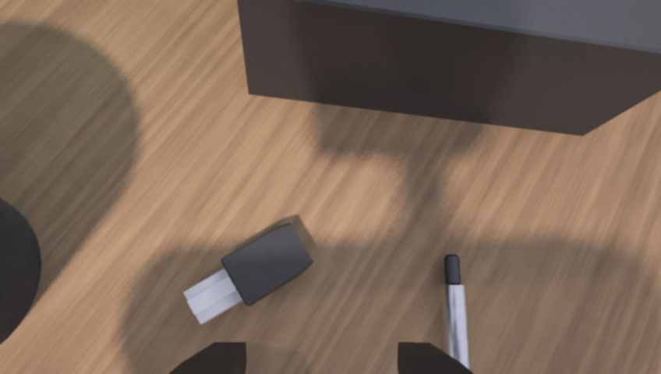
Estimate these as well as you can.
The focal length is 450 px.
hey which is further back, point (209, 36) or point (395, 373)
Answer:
point (209, 36)
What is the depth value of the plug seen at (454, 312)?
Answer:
156 millimeters
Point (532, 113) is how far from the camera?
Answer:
173 millimeters
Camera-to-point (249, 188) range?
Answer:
168 millimeters
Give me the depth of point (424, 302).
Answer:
164 millimeters
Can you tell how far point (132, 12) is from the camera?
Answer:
182 millimeters
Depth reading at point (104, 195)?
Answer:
161 millimeters
